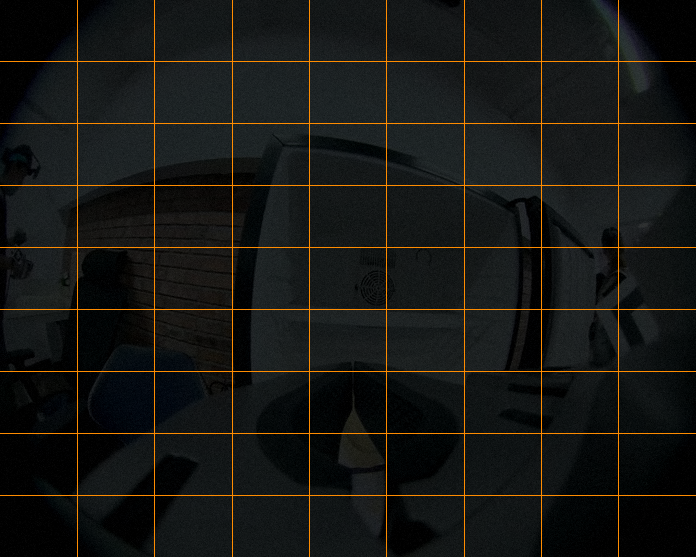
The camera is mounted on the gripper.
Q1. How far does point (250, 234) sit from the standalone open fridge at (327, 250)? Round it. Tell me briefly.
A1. distance from the standalone open fridge at (327, 250) to point (250, 234) is roughly 0.23 m

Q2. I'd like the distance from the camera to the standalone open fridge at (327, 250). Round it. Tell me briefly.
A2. The standalone open fridge at (327, 250) sits 0.38 m from the camera.

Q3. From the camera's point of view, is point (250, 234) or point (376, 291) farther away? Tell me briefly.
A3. Of point (376, 291) and point (250, 234), the one with the larger depth is point (376, 291).

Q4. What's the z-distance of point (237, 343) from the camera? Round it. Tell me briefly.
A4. Along the camera's viewing axis, point (237, 343) is 0.15 m out.

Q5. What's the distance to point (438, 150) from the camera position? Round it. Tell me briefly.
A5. In camera coordinates, point (438, 150) has a depth of 0.55 m.

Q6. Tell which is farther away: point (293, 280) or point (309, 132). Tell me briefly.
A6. Looking at point (293, 280) and point (309, 132), the one further back is point (309, 132).

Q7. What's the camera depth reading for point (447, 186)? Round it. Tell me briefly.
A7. Point (447, 186) has a depth from the camera of 0.19 m.

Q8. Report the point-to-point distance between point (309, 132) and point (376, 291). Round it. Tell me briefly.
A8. As the crow flies, point (309, 132) to point (376, 291) is 0.58 m.

